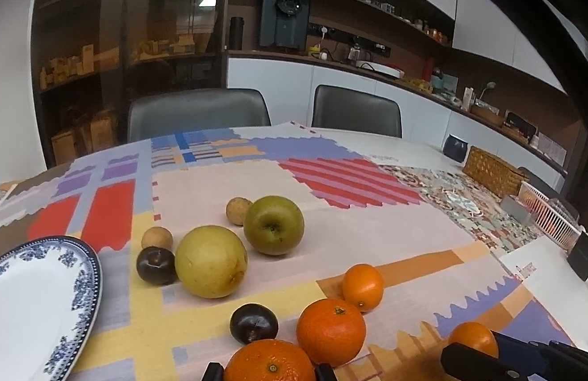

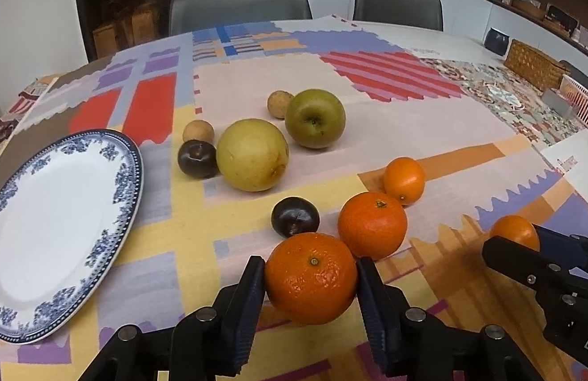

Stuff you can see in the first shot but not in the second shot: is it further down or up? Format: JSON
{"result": "up"}

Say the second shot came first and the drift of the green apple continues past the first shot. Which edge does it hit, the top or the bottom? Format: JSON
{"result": "the bottom"}

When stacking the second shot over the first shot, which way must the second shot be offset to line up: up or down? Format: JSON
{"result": "down"}

